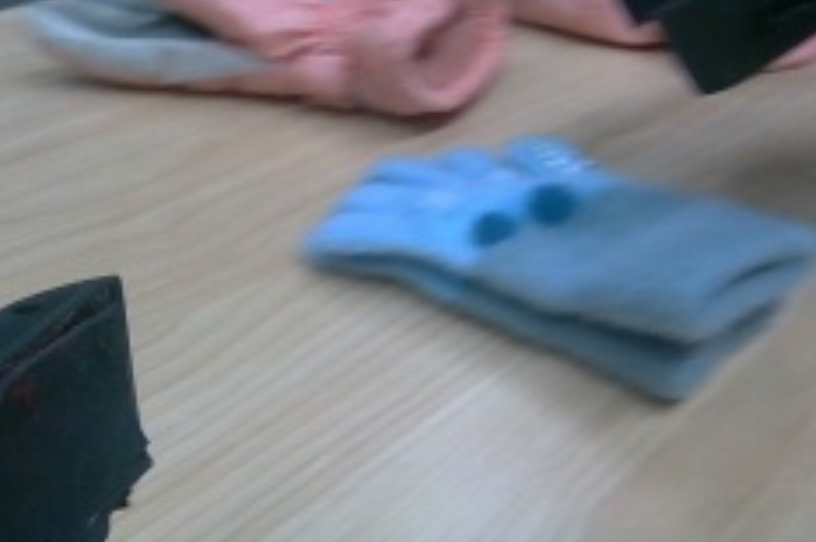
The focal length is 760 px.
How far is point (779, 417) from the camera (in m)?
0.182
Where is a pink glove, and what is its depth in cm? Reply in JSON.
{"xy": [390, 47], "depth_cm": 28.2}
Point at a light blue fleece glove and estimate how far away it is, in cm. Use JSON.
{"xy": [621, 271], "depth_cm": 19.4}
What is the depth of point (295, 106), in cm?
33.0
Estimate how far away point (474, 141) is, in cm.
30.0
